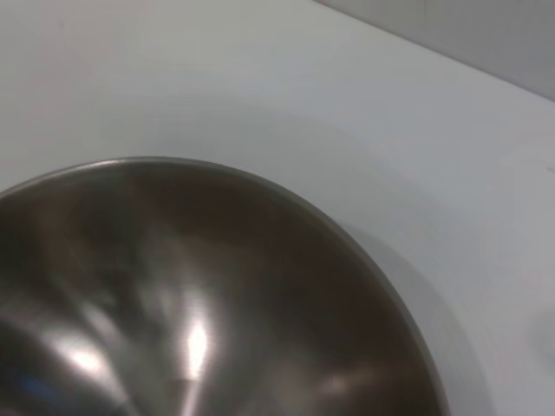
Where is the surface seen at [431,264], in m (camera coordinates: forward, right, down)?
(0.279, 0.078, 0.029)

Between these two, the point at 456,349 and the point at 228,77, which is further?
the point at 228,77

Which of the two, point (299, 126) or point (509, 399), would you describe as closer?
point (509, 399)

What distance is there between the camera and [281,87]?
0.335 meters

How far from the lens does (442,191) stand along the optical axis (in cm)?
29.8

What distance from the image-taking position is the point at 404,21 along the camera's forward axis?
0.340 metres

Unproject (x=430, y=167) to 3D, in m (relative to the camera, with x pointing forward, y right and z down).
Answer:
(0.305, 0.085, -0.024)

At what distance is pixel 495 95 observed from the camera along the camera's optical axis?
1.065 ft

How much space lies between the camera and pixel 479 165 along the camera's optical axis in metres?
0.304

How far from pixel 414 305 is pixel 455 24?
0.575ft

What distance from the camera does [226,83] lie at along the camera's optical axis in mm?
338

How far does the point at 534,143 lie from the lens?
0.309 m

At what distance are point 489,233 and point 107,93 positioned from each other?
24.6 cm

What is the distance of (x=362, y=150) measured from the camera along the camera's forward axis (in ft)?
1.023

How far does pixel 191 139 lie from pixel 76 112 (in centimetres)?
7.7

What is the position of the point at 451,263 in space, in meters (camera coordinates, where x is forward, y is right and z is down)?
(0.278, 0.089, 0.029)

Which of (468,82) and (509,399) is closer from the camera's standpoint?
(509,399)

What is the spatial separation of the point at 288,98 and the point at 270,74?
23 millimetres

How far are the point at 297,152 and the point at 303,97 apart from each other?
4.1 cm

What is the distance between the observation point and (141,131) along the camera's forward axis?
12.75 inches

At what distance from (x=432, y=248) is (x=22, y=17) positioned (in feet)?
1.039
